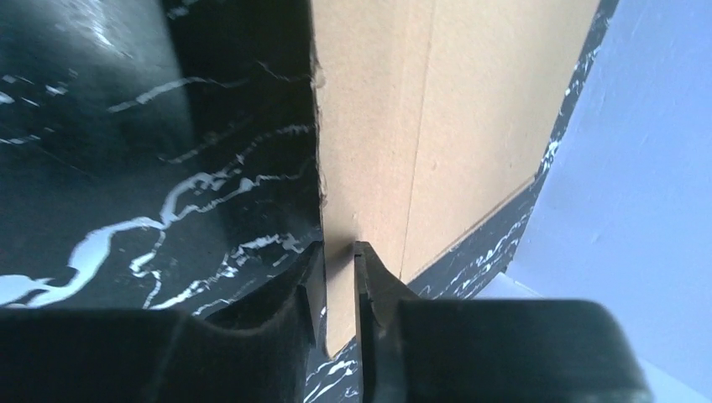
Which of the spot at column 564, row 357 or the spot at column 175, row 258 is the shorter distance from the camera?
spot at column 564, row 357

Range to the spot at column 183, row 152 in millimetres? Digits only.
152

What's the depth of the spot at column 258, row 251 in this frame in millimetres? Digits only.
210

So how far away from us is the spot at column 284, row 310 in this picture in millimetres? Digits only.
77

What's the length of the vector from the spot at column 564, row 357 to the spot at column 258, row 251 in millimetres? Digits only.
195

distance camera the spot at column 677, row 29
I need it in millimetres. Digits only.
430

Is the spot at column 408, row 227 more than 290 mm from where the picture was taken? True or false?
False

